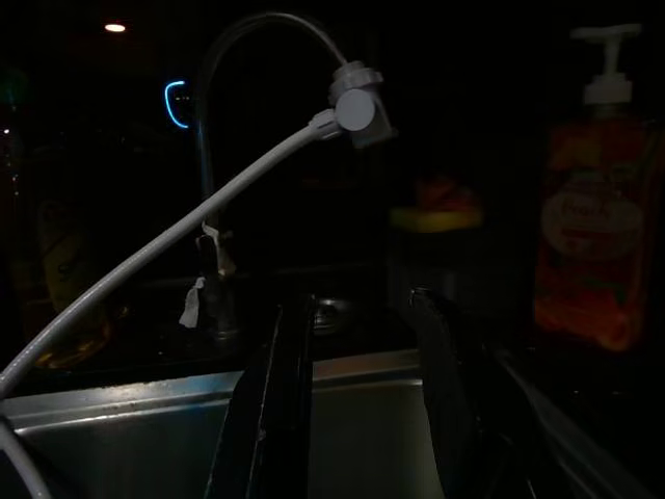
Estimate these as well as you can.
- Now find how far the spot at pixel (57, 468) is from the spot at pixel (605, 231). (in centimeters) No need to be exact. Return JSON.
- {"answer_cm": 50}
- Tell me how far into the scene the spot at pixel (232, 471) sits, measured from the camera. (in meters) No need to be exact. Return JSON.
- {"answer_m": 0.06}
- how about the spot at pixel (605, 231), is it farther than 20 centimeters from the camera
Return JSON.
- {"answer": true}
